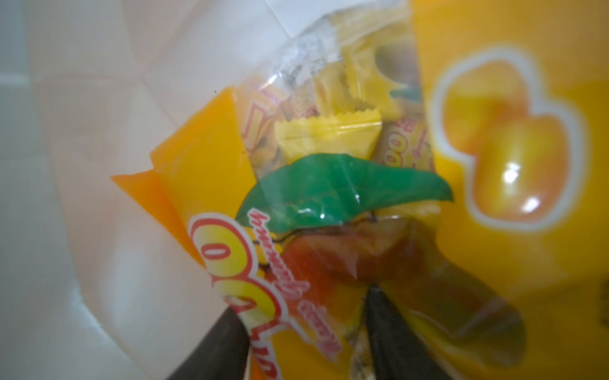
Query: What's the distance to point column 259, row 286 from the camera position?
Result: The z-distance from the camera to point column 259, row 286 is 7.5 centimetres.
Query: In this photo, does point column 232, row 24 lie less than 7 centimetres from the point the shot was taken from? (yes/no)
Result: No.
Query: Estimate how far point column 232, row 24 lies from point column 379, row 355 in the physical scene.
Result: Between point column 379, row 355 and point column 232, row 24, the distance is 13.7 centimetres.
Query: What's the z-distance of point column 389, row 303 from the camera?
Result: Measured from the camera, point column 389, row 303 is 7.6 centimetres away.
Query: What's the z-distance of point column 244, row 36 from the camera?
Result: The range from the camera to point column 244, row 36 is 9.8 centimetres.
